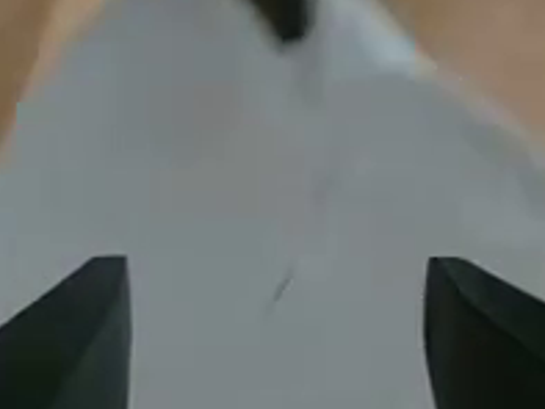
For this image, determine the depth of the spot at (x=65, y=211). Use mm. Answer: about 282 mm
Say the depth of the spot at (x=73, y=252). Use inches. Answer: about 10.8 in
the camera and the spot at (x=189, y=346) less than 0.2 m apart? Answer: nope
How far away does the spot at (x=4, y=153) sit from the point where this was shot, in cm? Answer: about 29.0 cm
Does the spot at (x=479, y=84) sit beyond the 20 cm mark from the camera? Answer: yep
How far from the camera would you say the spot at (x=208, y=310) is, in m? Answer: about 0.274 m
